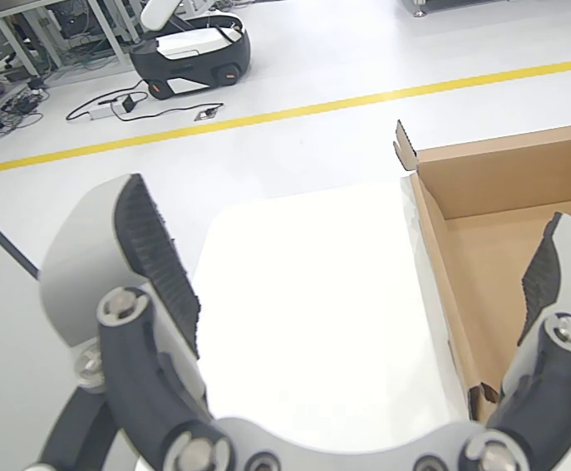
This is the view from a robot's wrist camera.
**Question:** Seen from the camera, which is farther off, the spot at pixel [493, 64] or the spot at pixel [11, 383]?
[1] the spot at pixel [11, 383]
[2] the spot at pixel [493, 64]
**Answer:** 2

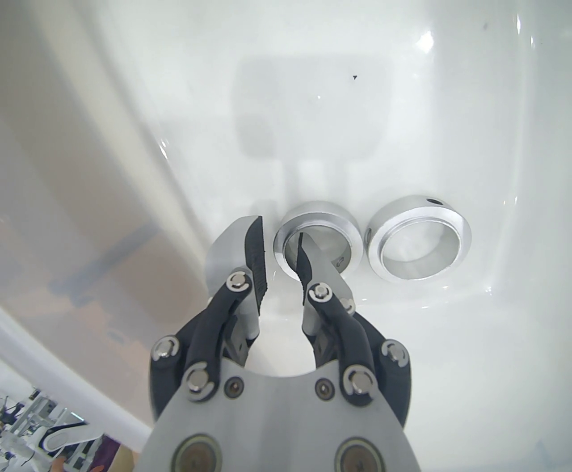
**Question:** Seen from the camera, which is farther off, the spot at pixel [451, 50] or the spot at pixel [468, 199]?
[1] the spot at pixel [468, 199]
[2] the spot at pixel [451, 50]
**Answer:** 1

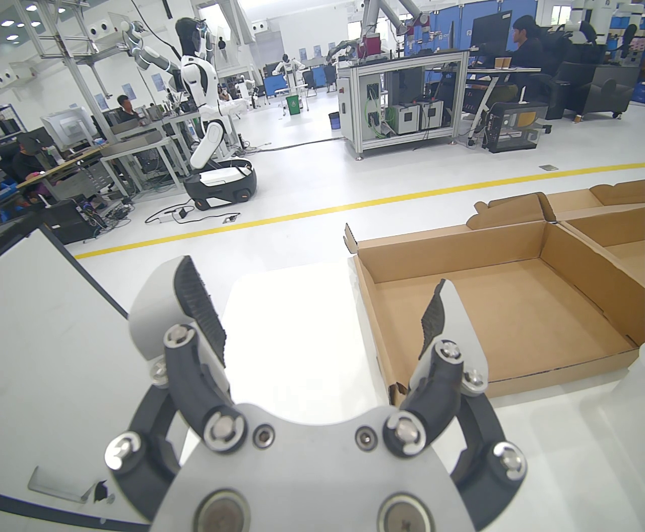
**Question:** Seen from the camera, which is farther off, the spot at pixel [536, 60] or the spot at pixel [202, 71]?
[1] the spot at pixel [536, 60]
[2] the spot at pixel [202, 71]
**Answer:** 1

